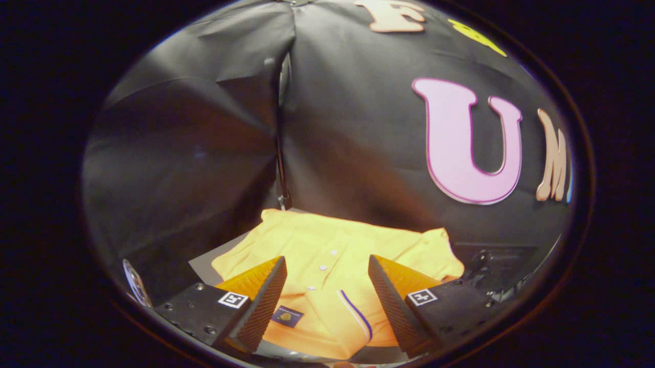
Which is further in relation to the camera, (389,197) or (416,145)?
(389,197)

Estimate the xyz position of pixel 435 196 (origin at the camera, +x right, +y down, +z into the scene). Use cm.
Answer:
(20.3, 1.3, 28.2)

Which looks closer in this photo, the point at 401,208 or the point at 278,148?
the point at 401,208

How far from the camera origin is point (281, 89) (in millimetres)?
320

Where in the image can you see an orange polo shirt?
(327, 245)

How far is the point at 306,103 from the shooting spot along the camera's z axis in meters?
0.315

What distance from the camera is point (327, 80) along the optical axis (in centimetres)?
28.0

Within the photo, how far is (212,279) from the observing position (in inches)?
7.69

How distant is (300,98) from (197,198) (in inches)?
12.85

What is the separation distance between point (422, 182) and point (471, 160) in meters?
0.117

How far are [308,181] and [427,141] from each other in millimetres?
271

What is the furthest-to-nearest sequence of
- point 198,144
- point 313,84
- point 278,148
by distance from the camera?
point 278,148 > point 313,84 > point 198,144

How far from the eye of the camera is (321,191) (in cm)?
37.6

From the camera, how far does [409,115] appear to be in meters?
0.255

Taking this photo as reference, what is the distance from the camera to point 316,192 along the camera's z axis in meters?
0.382

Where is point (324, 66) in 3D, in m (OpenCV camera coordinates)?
(-0.014, -0.310, 0.267)

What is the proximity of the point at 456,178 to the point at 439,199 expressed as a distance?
2.33 inches

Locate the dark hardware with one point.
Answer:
(491, 271)

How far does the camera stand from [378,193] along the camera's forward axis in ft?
1.076
